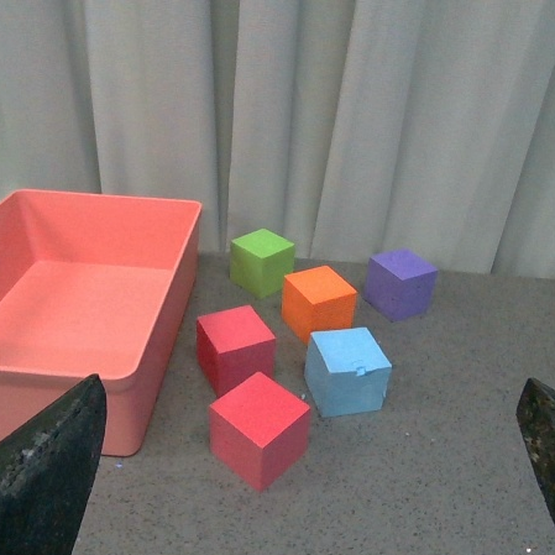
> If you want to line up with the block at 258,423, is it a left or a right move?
The answer is left.
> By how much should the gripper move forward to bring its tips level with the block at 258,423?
0.205 metres in the pointing direction.
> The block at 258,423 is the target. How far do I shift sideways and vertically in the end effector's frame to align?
Shift 0.011 metres left and 0.200 metres down.
